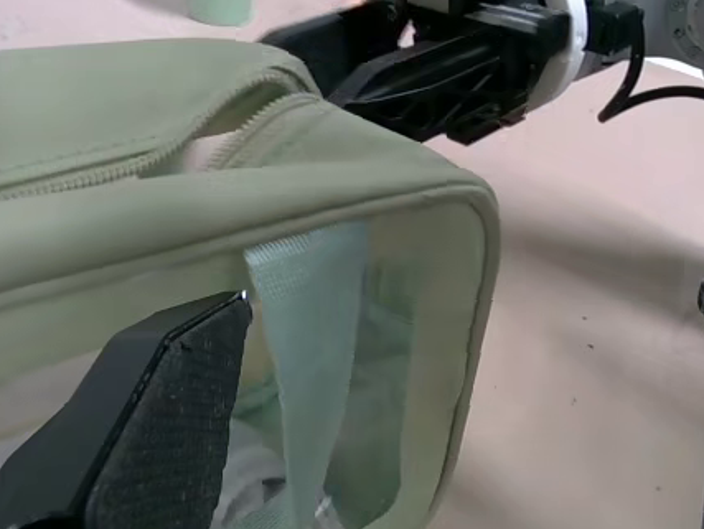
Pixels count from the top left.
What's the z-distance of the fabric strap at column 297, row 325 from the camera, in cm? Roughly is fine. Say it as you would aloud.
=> fourteen centimetres
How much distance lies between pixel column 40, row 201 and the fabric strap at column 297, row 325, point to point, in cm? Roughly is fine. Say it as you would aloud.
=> five centimetres
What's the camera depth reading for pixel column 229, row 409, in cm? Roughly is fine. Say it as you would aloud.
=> ten centimetres
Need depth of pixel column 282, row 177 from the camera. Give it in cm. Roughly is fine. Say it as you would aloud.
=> thirteen centimetres
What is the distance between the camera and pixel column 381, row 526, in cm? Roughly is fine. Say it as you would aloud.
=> twenty-one centimetres
